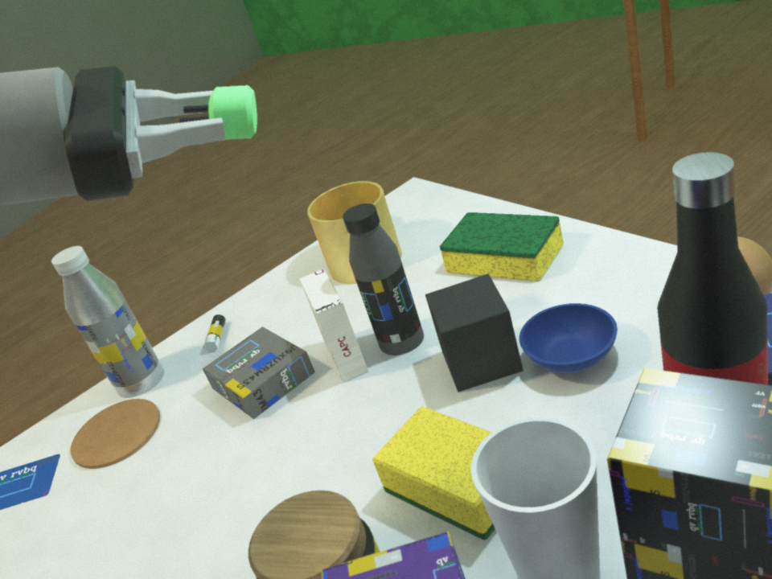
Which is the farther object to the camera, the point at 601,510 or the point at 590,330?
the point at 590,330

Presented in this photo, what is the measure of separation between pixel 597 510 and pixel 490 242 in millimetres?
382

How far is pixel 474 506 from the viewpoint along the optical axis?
1.698 feet

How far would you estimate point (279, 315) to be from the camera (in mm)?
845

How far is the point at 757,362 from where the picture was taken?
1.483 ft

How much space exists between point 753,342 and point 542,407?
0.691ft

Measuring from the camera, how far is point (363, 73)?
3581mm

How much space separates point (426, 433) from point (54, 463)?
14.98 inches

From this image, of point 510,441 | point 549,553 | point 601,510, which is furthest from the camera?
point 601,510

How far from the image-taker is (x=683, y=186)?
16.10 inches

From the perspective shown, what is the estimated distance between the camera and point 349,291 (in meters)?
0.846

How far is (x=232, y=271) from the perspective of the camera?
2355 mm

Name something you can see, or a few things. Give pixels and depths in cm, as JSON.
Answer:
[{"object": "box", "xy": [334, 325], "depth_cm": 68.8}, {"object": "bowl", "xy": [568, 337], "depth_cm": 68.0}]

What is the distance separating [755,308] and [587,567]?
17.7 centimetres

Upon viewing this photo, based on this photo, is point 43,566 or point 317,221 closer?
point 43,566

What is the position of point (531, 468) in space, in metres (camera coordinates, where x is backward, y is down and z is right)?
(-0.483, 0.111, 0.090)

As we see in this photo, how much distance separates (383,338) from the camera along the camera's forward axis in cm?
72.4

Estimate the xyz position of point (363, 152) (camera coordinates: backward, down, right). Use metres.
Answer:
(-2.830, -0.496, -0.083)
